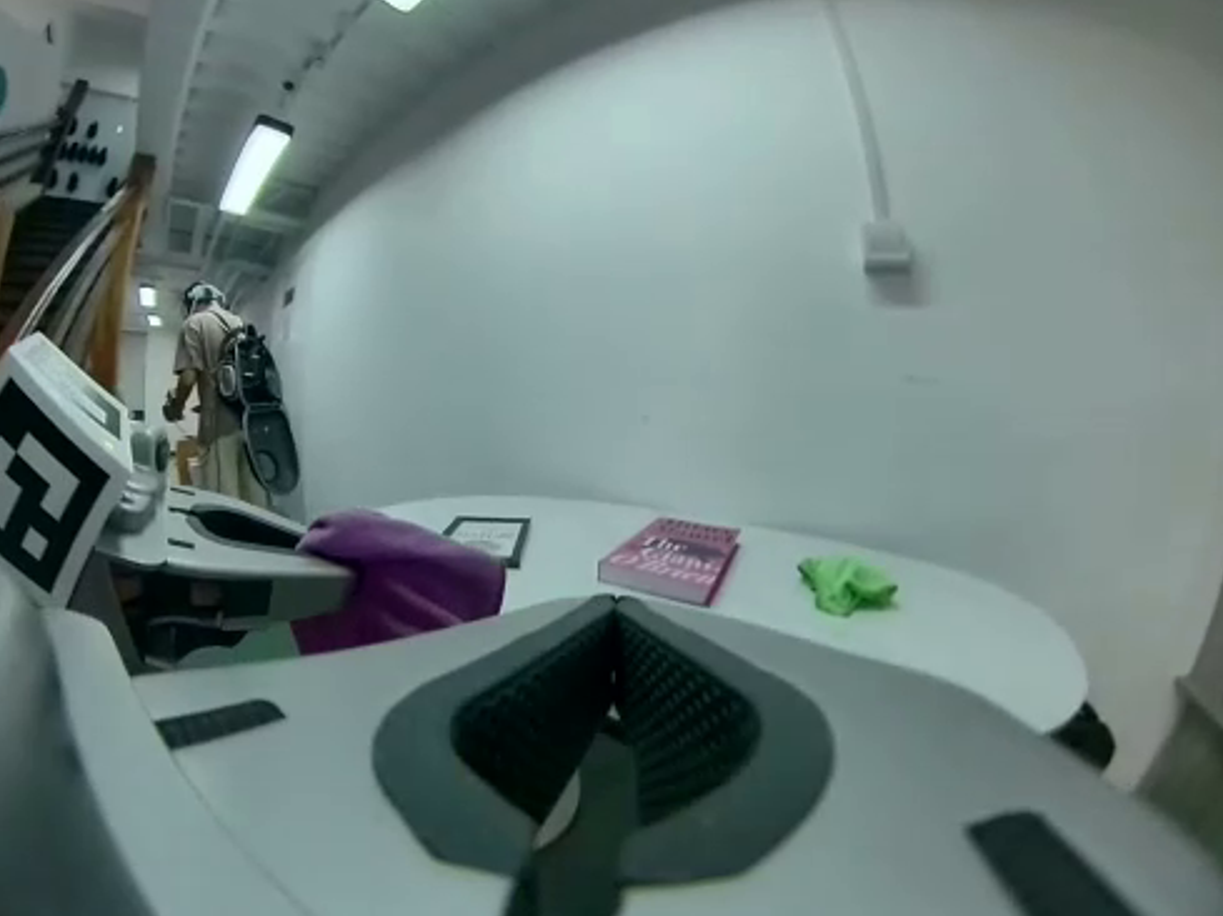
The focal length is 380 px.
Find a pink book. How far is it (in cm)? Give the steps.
Pixel: (669, 561)
Opposite edges: (616, 550), (730, 569)
Span in the image = √((730 - 616)² + (569 - 550)²) = 116 px
True span ≈ 16.1 cm
Distance from the camera = focal length · true span / span in the image = 380 · 16.1 / 116 = 52.7 cm
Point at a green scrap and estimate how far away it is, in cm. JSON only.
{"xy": [846, 584], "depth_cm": 40.1}
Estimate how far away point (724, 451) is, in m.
0.781
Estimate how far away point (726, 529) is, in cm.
64.2
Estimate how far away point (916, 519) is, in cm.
58.7
